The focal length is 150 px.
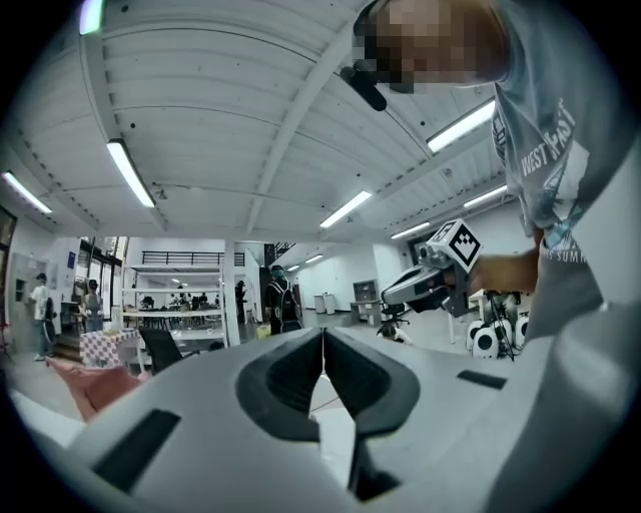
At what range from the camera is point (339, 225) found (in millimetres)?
3420

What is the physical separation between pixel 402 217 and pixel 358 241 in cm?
141.3

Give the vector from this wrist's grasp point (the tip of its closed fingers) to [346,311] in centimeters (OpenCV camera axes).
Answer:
(78.0, 172.8, 451.6)

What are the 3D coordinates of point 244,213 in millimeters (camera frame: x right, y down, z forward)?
(-1461, -796, 2653)

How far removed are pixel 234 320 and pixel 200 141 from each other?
2.906 metres

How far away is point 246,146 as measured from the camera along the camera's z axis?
132.2 cm

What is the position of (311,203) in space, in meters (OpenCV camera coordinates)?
(-0.169, -0.932, 2.636)

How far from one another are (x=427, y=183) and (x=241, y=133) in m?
2.990

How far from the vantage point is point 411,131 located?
129.4 cm

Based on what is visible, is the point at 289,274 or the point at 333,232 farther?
the point at 289,274

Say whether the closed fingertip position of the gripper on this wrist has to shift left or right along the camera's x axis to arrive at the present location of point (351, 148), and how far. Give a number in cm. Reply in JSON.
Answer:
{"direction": "right", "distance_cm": 34.3}

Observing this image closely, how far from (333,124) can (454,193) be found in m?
3.233

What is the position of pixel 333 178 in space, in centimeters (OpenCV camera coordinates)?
(17.0, -112.3, 206.6)

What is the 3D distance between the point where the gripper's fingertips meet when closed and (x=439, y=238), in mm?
242

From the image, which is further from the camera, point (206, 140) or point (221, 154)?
point (221, 154)

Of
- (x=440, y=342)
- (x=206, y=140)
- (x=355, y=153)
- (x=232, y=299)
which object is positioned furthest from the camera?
(x=232, y=299)

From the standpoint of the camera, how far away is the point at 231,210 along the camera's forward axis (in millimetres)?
2461

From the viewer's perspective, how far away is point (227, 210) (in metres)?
2.423

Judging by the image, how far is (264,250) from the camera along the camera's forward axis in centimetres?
495.5

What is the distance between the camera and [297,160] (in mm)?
1654

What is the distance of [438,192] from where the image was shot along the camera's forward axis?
261.1 cm

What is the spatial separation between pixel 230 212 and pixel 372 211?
2927 mm

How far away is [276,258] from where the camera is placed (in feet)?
15.505

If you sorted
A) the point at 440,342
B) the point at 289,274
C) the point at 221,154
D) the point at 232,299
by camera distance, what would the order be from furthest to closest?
the point at 289,274 → the point at 232,299 → the point at 440,342 → the point at 221,154

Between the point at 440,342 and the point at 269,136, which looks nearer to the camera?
the point at 269,136

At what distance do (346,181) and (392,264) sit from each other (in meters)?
3.016

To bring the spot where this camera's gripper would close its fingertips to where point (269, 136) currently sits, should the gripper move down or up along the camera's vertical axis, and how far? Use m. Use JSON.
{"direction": "up", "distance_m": 1.275}
